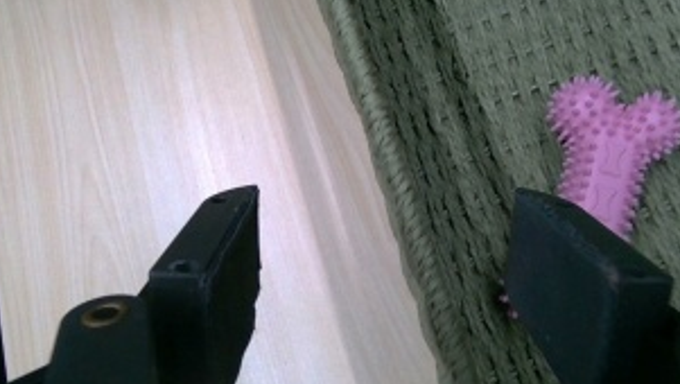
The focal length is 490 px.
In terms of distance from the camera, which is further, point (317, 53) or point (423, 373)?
point (317, 53)

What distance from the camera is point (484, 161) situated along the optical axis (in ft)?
0.834

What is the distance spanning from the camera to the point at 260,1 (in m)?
0.300

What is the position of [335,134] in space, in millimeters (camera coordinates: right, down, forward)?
(-3, -32, 274)

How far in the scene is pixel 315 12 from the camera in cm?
29.2

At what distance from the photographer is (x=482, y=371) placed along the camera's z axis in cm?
23.3

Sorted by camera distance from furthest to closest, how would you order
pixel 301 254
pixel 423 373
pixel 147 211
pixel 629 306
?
pixel 147 211 → pixel 301 254 → pixel 423 373 → pixel 629 306

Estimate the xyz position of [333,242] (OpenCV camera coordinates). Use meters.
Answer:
(-0.004, 0.027, 0.262)

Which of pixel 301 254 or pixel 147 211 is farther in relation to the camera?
pixel 147 211

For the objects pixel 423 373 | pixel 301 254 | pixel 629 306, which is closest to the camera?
pixel 629 306

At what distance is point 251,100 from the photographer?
0.287 m

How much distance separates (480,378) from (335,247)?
0.094 meters

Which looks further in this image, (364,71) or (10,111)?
(10,111)

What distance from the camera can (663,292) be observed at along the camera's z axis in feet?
0.228

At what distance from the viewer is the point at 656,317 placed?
70 millimetres

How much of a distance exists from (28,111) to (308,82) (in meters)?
0.186

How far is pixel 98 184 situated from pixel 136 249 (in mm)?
49

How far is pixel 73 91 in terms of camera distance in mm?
310

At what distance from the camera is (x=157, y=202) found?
0.932ft

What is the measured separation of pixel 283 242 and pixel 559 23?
0.190 metres

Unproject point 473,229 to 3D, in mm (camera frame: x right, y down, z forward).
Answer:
(67, 19, 248)

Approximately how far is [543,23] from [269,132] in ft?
0.528
